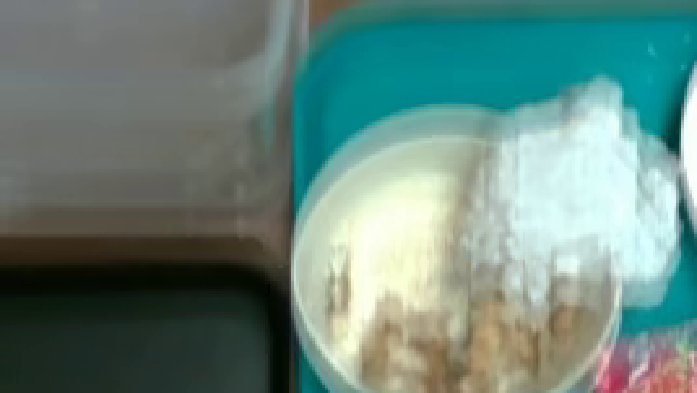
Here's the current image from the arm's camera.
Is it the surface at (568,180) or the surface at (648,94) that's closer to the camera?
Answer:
the surface at (568,180)
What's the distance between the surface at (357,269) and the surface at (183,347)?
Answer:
about 0.074 m
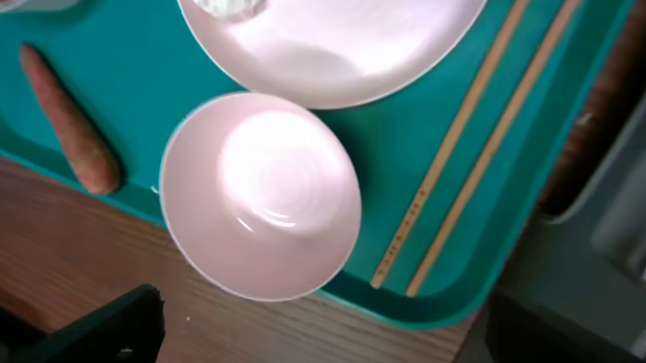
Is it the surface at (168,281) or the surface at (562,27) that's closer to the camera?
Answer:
the surface at (562,27)
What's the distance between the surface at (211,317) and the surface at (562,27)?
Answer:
about 0.298 m
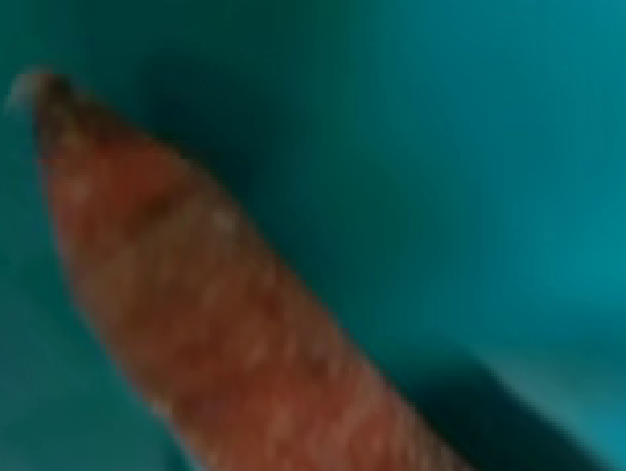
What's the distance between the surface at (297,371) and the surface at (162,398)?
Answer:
about 0.010 m
